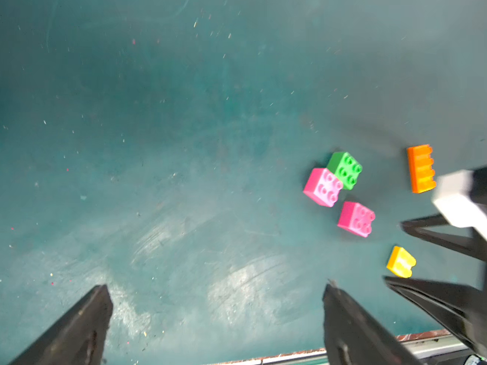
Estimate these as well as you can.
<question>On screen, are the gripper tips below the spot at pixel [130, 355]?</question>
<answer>no</answer>
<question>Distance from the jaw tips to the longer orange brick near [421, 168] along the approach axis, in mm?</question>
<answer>260</answer>
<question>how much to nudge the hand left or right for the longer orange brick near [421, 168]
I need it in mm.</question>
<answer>right: 297</answer>
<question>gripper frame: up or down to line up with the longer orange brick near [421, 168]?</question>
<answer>down</answer>
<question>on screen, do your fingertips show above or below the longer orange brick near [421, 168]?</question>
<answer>below</answer>
